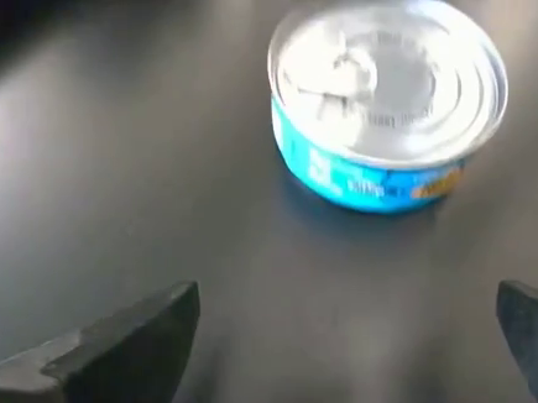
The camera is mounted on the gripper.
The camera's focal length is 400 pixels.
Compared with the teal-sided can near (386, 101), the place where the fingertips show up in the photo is lower.
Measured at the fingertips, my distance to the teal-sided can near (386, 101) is 2.7 in.
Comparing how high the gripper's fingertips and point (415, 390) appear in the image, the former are higher.
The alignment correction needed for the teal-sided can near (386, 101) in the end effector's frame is 0.6 in right and 1.9 in up.
